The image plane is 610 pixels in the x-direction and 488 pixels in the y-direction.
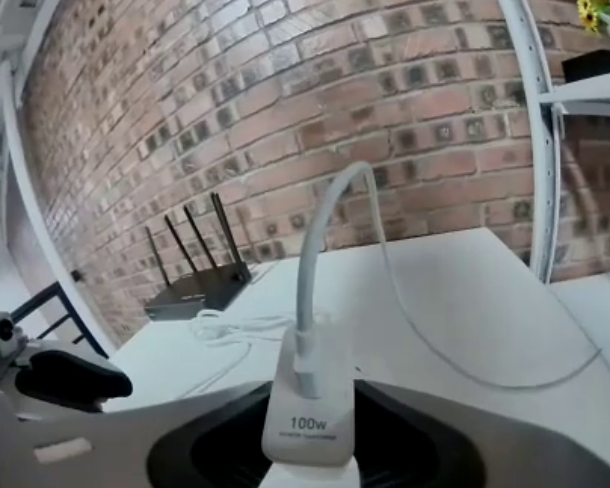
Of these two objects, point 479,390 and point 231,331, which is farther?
point 231,331

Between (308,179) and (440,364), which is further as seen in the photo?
(308,179)

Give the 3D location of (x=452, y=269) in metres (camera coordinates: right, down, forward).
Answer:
(0.233, 0.036, 0.318)

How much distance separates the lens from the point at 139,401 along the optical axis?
25.5cm

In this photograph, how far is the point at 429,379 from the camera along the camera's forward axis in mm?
170

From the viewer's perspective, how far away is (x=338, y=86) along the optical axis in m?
0.418

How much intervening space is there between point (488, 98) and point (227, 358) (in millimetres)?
641

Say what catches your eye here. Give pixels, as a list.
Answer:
- white charger [313,420]

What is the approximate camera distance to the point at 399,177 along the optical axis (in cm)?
44.5

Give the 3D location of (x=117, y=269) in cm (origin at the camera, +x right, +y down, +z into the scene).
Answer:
(-95.9, 10.5, 98.7)

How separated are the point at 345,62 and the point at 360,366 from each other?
1.723ft

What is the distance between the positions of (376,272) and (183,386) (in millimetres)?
359

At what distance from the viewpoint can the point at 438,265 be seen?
0.344m

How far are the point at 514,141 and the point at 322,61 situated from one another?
1.351 ft

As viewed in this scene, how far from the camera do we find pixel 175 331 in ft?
1.386

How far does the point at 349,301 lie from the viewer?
337 mm

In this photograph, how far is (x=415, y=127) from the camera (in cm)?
39.9

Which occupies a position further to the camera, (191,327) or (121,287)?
(121,287)
